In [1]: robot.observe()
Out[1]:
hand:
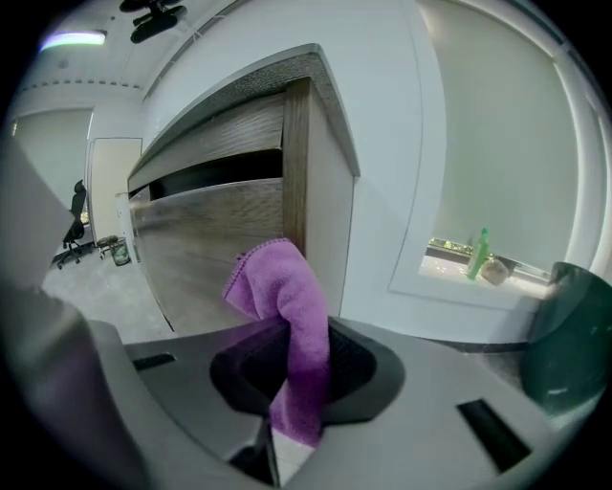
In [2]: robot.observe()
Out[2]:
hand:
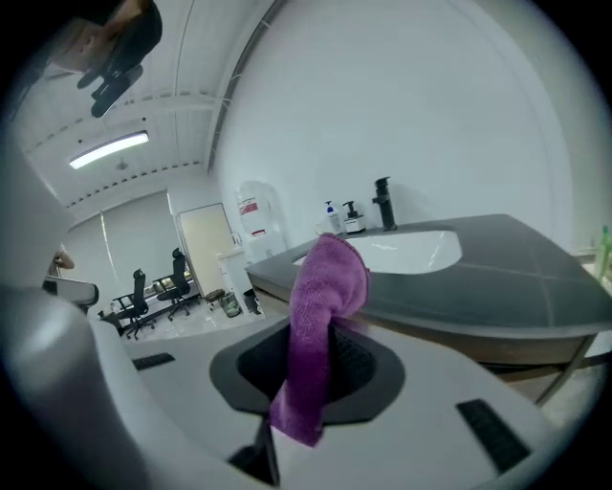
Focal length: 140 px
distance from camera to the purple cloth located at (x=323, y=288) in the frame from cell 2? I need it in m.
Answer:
0.10
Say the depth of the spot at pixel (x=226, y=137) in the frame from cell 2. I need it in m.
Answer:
1.58
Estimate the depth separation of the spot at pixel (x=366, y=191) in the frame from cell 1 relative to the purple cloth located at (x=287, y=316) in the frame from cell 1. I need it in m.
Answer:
0.39
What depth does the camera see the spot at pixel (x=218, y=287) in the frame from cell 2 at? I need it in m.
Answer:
2.48
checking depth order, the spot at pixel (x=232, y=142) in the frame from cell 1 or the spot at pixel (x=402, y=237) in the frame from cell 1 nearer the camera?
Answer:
spot at pixel (x=232, y=142) in the frame from cell 1
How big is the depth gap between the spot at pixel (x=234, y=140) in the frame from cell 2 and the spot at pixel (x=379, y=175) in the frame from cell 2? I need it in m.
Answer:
0.90
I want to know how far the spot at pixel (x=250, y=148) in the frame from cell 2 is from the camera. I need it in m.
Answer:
1.18
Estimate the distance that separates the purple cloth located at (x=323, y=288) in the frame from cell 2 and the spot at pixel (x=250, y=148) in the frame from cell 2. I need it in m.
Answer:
1.55
